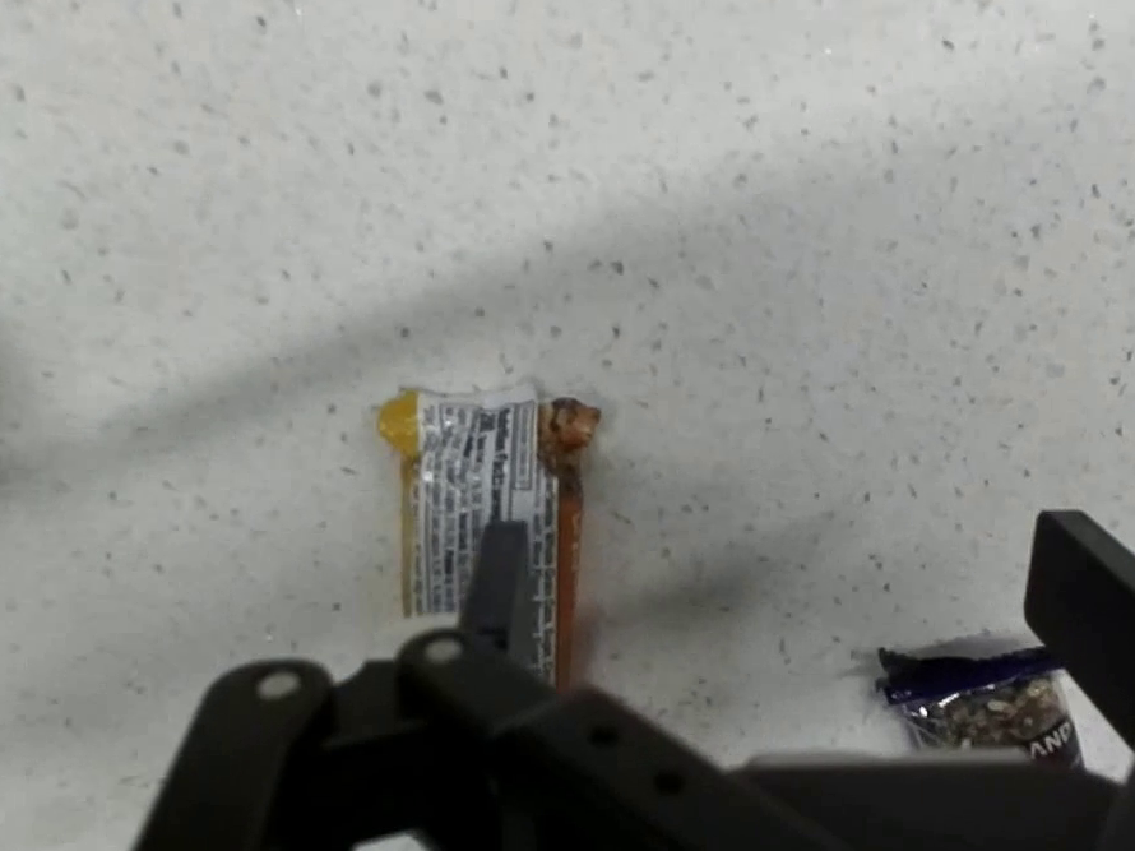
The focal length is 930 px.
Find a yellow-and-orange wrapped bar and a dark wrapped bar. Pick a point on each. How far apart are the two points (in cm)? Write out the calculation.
Yellow-and-orange wrapped bar: at (469, 473), depth ≈ 20.0 cm
Dark wrapped bar: at (980, 710), depth ≈ 23.0 cm
Difference across the image ≈ 13.5 cm
Depth difference = 23.0 - 20.0 = 3.0 cm
Straight-line distance = √(difference across the image² + depth difference²) = √(13.5² + 3.0²) = 13.8 cm
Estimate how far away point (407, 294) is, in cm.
20.9
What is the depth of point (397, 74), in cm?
19.1
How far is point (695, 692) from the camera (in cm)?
24.6
